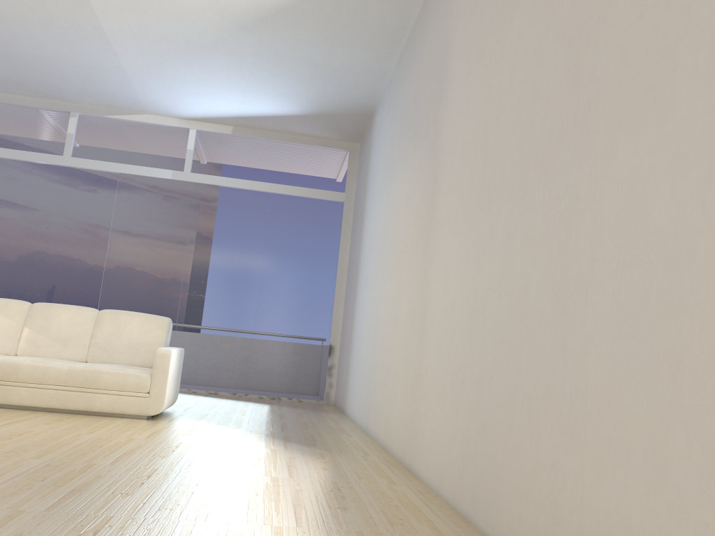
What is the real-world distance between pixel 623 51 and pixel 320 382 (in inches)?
269

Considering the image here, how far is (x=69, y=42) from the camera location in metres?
6.44

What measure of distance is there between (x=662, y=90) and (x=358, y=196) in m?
6.54

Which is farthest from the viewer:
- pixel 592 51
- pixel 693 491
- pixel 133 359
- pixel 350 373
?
pixel 350 373

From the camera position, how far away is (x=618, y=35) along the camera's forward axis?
184cm

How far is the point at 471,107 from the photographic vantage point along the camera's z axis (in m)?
3.31

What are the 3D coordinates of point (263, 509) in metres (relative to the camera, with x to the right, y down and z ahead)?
(-0.38, 0.97, 2.48)

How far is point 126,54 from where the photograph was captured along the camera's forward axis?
6587 mm

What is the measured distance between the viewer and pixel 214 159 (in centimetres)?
973

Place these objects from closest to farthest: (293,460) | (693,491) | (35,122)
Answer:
(693,491)
(293,460)
(35,122)

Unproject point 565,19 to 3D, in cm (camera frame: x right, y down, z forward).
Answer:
(75, -89, 223)

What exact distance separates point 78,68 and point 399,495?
6.27 metres

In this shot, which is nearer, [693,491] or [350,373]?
[693,491]

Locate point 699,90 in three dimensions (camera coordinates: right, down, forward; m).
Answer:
(0.79, -0.41, 1.44)

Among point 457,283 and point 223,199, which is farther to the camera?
point 223,199

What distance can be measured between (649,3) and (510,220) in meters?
1.02

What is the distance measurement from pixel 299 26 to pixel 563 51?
3.95m

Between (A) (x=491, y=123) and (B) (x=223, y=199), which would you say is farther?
(B) (x=223, y=199)

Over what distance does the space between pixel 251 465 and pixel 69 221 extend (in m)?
11.2

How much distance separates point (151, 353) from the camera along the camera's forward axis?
543 centimetres

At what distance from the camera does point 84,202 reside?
43.3 ft

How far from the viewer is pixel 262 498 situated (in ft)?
8.76

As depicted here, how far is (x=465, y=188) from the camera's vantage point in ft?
10.6
